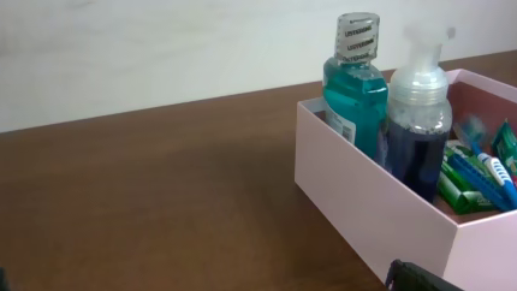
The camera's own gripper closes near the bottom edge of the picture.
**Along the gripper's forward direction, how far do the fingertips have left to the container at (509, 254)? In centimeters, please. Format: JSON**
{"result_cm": 11.8}

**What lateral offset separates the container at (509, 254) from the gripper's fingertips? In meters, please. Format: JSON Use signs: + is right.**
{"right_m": 0.192}

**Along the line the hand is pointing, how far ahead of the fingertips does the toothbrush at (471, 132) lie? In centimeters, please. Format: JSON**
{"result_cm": 29.2}

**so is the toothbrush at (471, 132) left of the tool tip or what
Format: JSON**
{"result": false}

